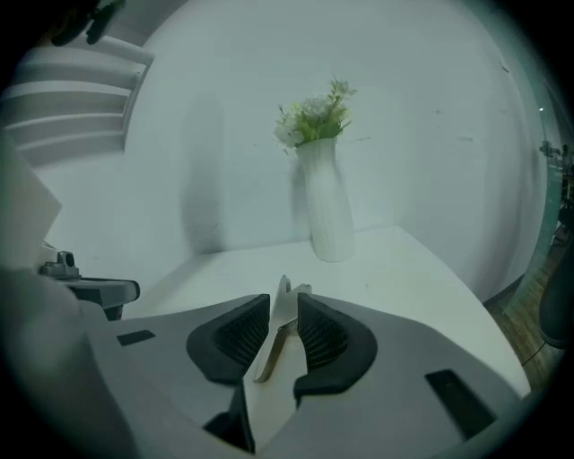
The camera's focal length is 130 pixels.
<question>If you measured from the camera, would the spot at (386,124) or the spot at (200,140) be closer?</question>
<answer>spot at (386,124)</answer>
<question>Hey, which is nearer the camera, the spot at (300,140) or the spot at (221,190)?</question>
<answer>spot at (300,140)</answer>
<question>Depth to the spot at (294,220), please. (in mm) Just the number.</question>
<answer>406</answer>
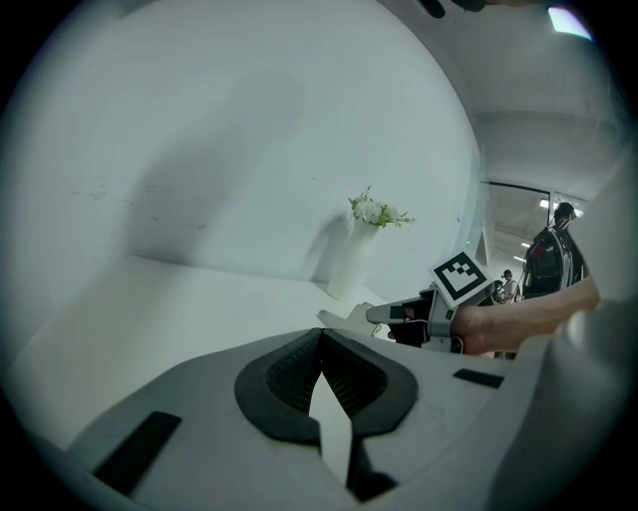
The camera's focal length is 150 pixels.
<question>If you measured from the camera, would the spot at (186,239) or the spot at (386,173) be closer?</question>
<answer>spot at (186,239)</answer>
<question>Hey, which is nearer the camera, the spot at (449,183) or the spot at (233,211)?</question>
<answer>spot at (233,211)</answer>
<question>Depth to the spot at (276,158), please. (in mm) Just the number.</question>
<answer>361</answer>
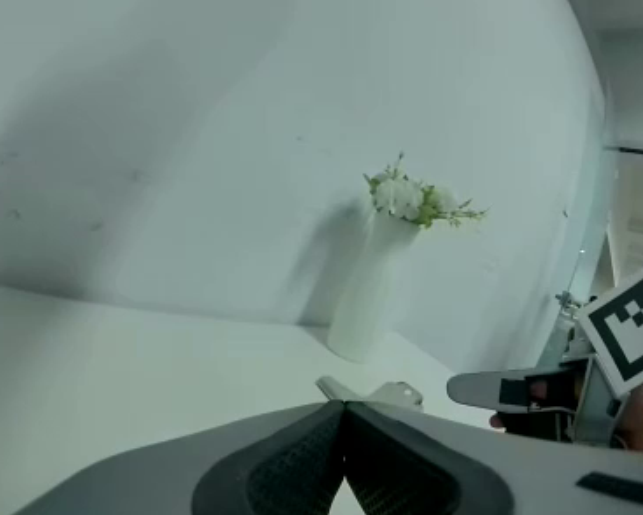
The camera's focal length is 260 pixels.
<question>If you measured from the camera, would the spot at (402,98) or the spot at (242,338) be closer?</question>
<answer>spot at (242,338)</answer>
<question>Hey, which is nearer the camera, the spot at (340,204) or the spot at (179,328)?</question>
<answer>spot at (179,328)</answer>
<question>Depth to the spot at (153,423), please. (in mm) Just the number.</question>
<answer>194</answer>
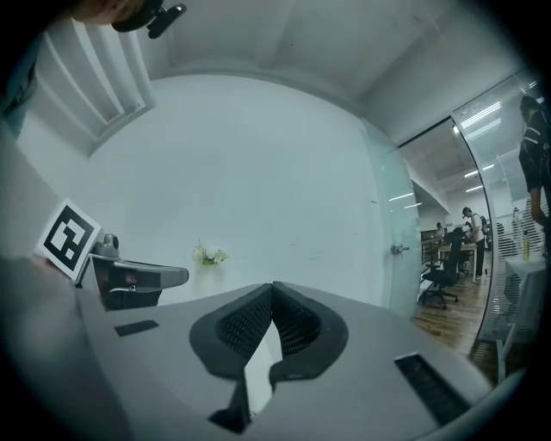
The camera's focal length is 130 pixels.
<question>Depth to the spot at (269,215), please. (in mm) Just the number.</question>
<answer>686</answer>
